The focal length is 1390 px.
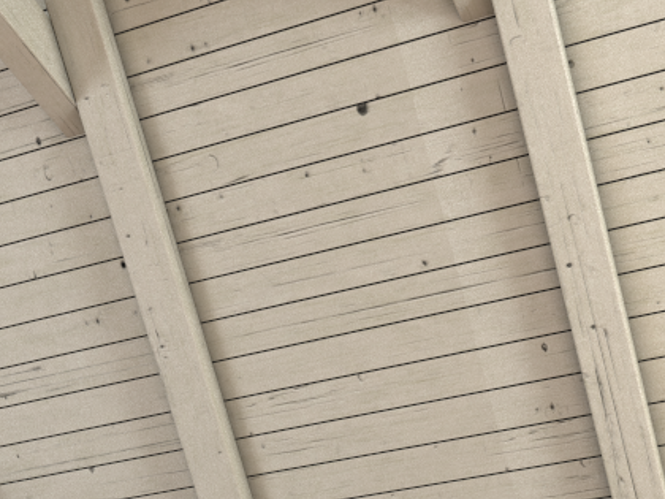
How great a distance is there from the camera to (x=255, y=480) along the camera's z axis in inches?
81.9

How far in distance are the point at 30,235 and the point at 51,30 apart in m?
0.31

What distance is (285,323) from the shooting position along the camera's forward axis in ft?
6.62

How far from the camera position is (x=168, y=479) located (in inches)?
83.4

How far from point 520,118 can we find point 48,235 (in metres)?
0.72

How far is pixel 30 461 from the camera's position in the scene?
2176 mm

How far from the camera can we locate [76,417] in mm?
2139

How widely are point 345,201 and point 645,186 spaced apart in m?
0.40

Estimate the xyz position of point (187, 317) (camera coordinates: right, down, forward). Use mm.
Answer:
(-210, 99, 2012)

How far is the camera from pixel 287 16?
6.33ft

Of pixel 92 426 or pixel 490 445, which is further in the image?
pixel 92 426

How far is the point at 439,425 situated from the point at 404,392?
7 centimetres

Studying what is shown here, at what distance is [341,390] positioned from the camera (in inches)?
79.3

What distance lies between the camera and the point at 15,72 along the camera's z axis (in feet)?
6.36

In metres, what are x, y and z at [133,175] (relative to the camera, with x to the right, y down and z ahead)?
(-0.28, -0.10, 1.99)

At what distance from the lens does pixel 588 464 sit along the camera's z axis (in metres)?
1.94

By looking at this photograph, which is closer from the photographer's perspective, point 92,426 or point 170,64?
point 170,64

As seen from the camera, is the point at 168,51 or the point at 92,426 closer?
the point at 168,51

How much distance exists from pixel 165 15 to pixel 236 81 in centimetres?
14

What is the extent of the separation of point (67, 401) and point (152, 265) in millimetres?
290

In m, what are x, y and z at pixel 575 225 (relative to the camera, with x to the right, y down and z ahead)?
(0.32, -0.03, 1.84)
